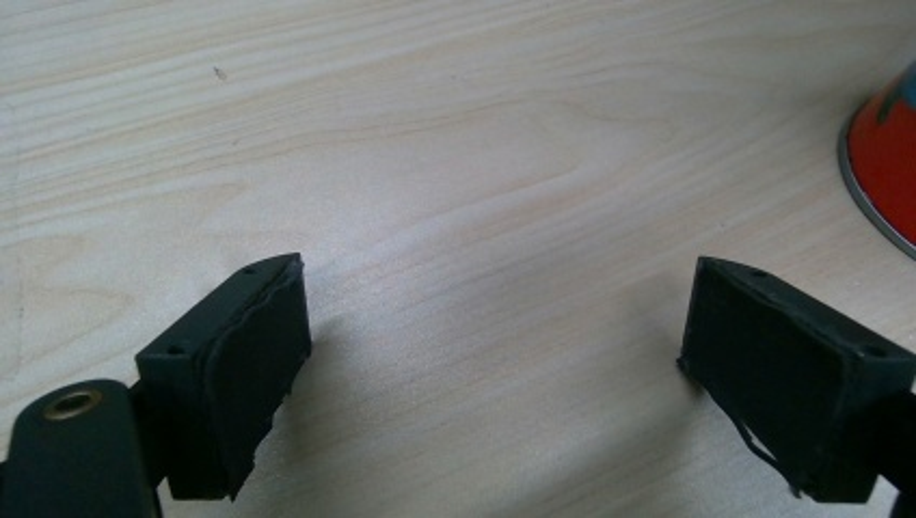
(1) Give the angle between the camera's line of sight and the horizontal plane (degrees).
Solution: 62°
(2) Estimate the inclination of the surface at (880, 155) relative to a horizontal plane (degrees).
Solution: 85°
